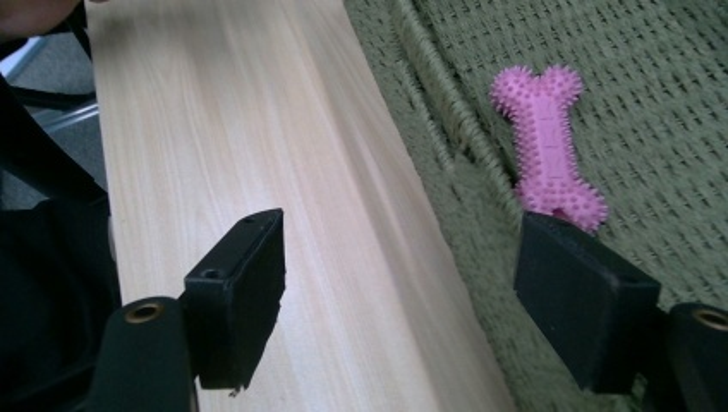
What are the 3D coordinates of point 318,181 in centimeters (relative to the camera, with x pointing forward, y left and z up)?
(28.0, 3.4, 1.8)

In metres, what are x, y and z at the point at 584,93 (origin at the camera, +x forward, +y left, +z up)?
(0.268, -0.160, 0.081)

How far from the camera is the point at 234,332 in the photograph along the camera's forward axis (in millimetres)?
70

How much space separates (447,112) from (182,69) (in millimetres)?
287

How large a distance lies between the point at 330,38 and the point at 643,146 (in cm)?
25.4

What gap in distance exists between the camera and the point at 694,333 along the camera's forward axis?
0.060 metres

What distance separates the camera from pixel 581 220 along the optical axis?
0.210 m

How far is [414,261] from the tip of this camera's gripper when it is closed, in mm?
141

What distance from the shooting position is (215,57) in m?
0.341

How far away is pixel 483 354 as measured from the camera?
22.2cm

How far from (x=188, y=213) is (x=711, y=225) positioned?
35.2cm

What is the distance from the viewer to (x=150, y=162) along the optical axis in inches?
12.15

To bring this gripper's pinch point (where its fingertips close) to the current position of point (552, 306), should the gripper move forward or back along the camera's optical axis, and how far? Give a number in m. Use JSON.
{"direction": "back", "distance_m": 0.029}

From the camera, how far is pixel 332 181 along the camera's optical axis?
27.8 cm

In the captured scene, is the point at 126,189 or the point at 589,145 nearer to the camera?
the point at 589,145

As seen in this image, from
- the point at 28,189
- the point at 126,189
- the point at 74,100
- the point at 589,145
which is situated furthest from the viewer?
the point at 74,100

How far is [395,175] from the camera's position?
0.271m

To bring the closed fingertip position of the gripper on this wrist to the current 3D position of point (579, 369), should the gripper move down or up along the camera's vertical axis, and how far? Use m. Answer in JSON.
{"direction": "down", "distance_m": 0.027}

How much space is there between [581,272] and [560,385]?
3.04 inches

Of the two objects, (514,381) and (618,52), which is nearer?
(514,381)

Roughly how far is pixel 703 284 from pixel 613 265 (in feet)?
0.693

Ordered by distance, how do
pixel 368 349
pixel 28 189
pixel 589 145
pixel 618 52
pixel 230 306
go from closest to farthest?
1. pixel 230 306
2. pixel 368 349
3. pixel 589 145
4. pixel 618 52
5. pixel 28 189

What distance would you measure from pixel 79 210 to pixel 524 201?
0.446 meters

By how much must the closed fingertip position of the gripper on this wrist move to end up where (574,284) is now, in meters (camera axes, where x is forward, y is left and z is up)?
(-0.036, -0.034, -0.009)

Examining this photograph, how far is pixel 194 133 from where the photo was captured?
31.3cm

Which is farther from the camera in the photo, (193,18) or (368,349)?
(193,18)

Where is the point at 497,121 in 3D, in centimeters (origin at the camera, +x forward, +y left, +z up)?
(26.9, -9.7, 6.1)
